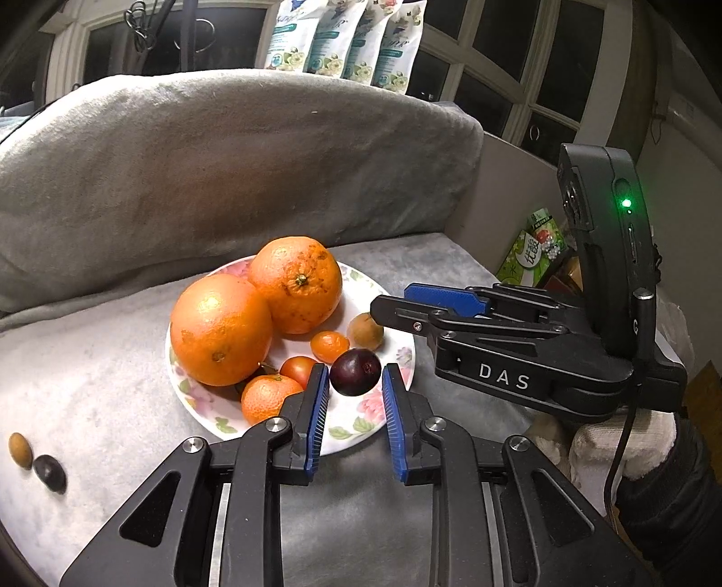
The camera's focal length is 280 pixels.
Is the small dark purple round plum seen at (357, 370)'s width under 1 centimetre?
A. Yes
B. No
B. No
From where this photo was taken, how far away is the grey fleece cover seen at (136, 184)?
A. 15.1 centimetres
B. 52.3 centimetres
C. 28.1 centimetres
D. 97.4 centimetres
A. 15.1 centimetres
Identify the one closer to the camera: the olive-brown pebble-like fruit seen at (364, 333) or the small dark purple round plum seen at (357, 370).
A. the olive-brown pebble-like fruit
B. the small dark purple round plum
B. the small dark purple round plum
